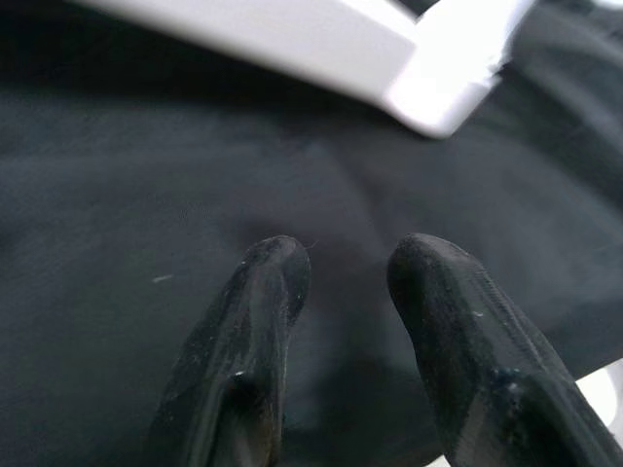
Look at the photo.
Operator: Which has the larger distance to the camera, the spot at pixel (122,212) or the spot at pixel (466,89)?
Robot: the spot at pixel (466,89)
Operator: depth check: the spot at pixel (275,178) vs the spot at pixel (401,284), which is farther
Robot: the spot at pixel (275,178)
Operator: How much is the distance from the spot at pixel (118,317) to the spot at pixel (401,284)?
Robot: ~0.075 m
Operator: For my depth test, please say which of the spot at pixel (199,364) and the spot at pixel (472,93) is the farther object.
Robot: the spot at pixel (472,93)
